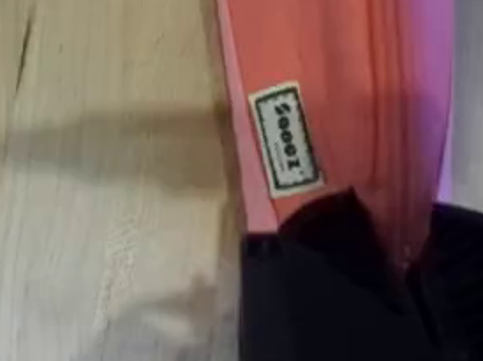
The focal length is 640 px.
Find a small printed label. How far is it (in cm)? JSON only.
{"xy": [275, 103], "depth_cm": 20.8}
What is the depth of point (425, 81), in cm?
17.8
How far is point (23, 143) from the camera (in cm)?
25.9
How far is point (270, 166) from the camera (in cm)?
20.9
